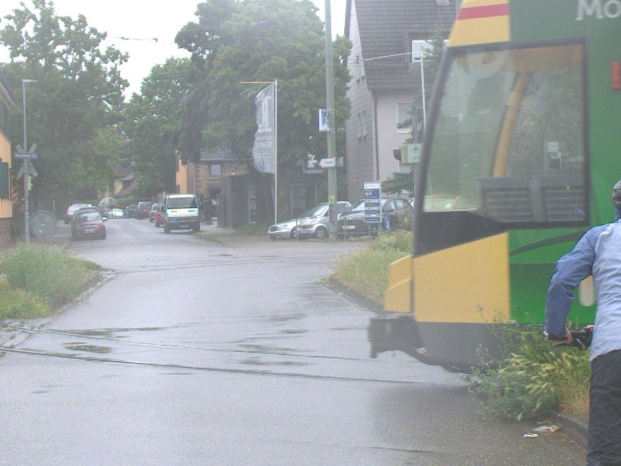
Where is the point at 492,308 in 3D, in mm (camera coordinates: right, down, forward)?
(1272, 520, 12922)

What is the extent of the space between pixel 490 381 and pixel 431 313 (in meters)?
1.16

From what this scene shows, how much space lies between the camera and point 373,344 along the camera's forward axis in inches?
559

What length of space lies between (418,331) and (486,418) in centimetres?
134

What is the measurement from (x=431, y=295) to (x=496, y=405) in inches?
50.4

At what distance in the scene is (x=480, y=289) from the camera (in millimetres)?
12969

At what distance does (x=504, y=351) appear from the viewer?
12887 millimetres

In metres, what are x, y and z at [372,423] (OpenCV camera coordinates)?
(0.41, 1.25, 12.18)

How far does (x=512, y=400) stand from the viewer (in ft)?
39.6

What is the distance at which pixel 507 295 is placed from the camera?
12819mm

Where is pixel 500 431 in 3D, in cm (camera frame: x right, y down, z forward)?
(123, 127, 1196)

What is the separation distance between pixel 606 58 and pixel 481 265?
1.68m

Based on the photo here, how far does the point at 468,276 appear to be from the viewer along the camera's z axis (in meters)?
13.0

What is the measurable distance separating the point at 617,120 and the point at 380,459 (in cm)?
317

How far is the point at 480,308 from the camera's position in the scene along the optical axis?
13.0 metres

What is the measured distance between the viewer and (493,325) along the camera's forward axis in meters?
12.9

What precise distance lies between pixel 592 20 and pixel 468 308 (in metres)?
2.19

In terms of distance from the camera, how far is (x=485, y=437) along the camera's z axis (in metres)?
11.9
